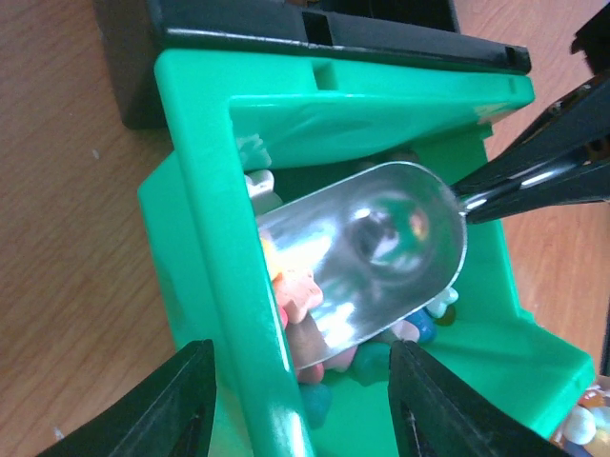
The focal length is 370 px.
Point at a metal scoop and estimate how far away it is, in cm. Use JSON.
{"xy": [379, 235], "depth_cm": 15.7}
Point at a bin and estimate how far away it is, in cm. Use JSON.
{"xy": [299, 116], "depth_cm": 8.6}
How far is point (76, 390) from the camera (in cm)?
11.4
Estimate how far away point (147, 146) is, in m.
0.134
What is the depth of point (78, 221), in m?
0.119
